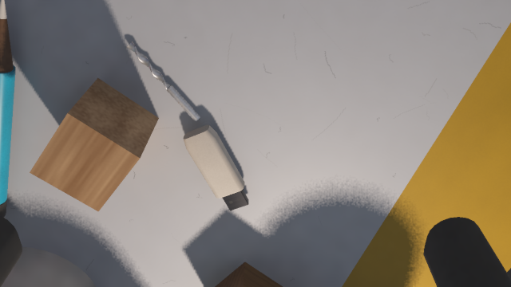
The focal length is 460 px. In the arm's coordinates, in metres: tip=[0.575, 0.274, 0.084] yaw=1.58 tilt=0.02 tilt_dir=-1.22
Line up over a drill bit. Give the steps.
Drill bit: pixel (167, 85)
Going straight down, the gripper lands at: (248, 55)
Error right in the image ≈ -0.041 m
Error up in the image ≈ -0.016 m
Image right, in the arm's axes = (cos(yaw), sin(yaw)) = (cos(1.58), sin(1.58)) = (-0.009, 1.000)
Image up, in the arm's axes = (-sin(yaw), cos(yaw)) = (-1.000, -0.009)
Move = error right × image right + error up × image up = -0.041 × (-0.009, 1.000) + (-0.016) × (-1.000, -0.009) = (0.016, -0.041) m
New position = tip + move = (0.575, 0.274) + (0.016, -0.041) = (0.591, 0.233) m
Length of the move = √(0.016² + (-0.041)²) = 0.044 m
Lined up before the move (within 0.02 m)? 0.044 ≥ 0.02, so no
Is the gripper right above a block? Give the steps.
Block: pixel (96, 145)
Going straight down, the gripper lands at: (248, 55)
Error right in the image ≈ -0.067 m
Error up in the image ≈ -0.029 m
Image right, in the arm's axes = (cos(yaw), sin(yaw)) = (cos(1.58), sin(1.58)) = (-0.009, 1.000)
Image up, in the arm's axes = (-sin(yaw), cos(yaw)) = (-1.000, -0.009)
Move = error right × image right + error up × image up = -0.067 × (-0.009, 1.000) + (-0.029) × (-1.000, -0.009) = (0.030, -0.067) m
New position = tip + move = (0.575, 0.274) + (0.030, -0.067) = (0.605, 0.207) m
Length of the move = √(0.030² + (-0.067)²) = 0.073 m
Lined up (within 0.02 m)? 0.073 ≥ 0.02, so no
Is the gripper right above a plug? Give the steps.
Plug: pixel (216, 166)
Going straight down, the gripper lands at: (248, 55)
Error right in the image ≈ -0.017 m
Error up in the image ≈ -0.061 m
Image right, in the arm's axes = (cos(yaw), sin(yaw)) = (cos(1.58), sin(1.58)) = (-0.009, 1.000)
Image up, in the arm's axes = (-sin(yaw), cos(yaw)) = (-1.000, -0.009)
Move = error right × image right + error up × image up = -0.017 × (-0.009, 1.000) + (-0.061) × (-1.000, -0.009) = (0.061, -0.016) m
New position = tip + move = (0.575, 0.274) + (0.061, -0.016) = (0.636, 0.258) m
Length of the move = √(0.061² + (-0.016)²) = 0.063 m
Lined up (within 0.02 m)? 0.063 ≥ 0.02, so no
